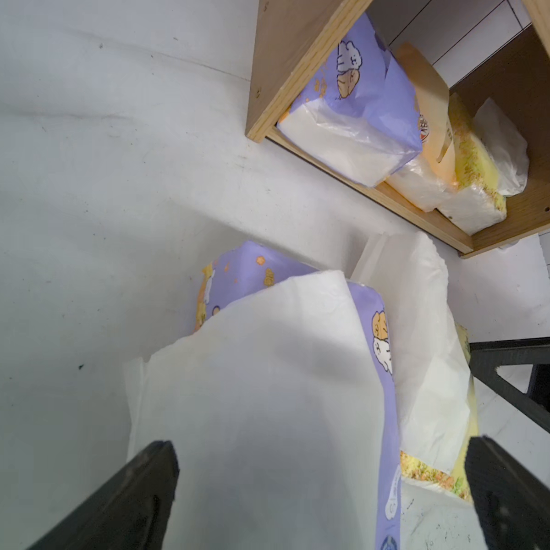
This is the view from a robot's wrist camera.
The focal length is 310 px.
is the purple pack @ (250, 268) left of the jaws Yes
How much more must the gripper move forward for its fingers to be level with the purple pack @ (250, 268)? (Unit: centimetres) Just the number. 5.6
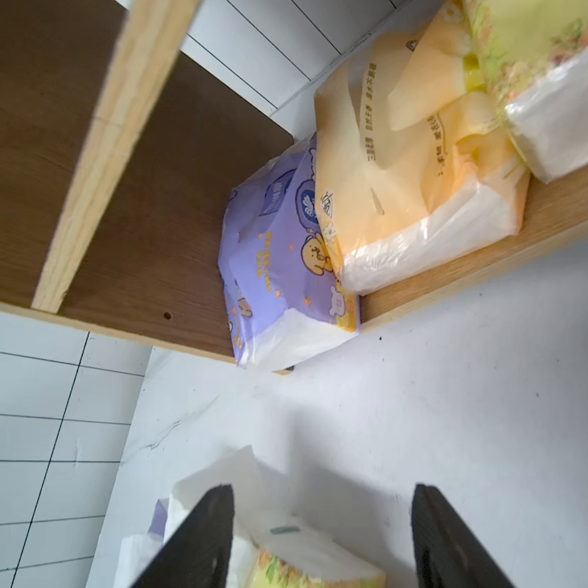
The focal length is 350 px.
is the purple pack left of the jaws Yes
How much more must the gripper move forward for its fingers to be level with the purple pack? (Unit: centimetres) Just the number. 10.1
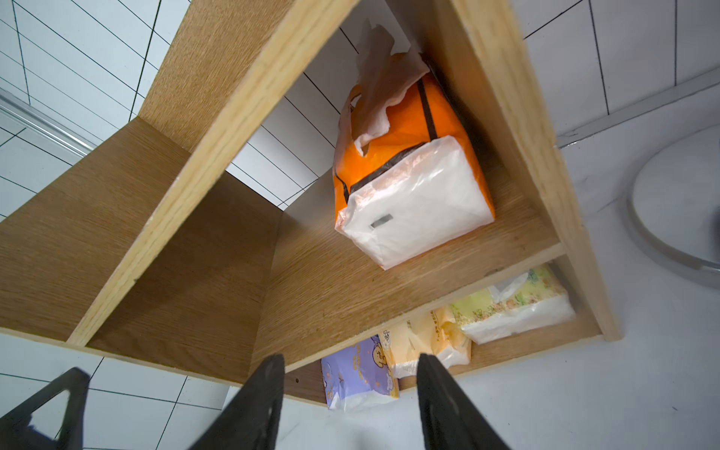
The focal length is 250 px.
is the bright orange pack left of the jaws No
How much more must the gripper move forward for its fingers to be level with the bright orange pack? (Unit: centimetres) Just the number. 7.6
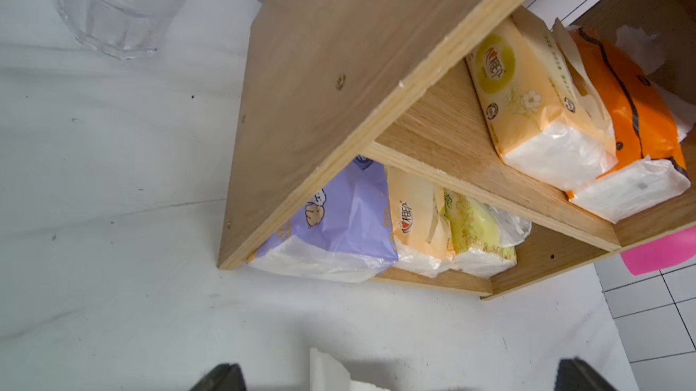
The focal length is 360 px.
is the yellow pack @ (548, 118) left of the jaws No
How much more must the gripper move forward for its fingers to be level with the yellow pack @ (548, 118)? (Unit: centimetres) Just the number. 15.3
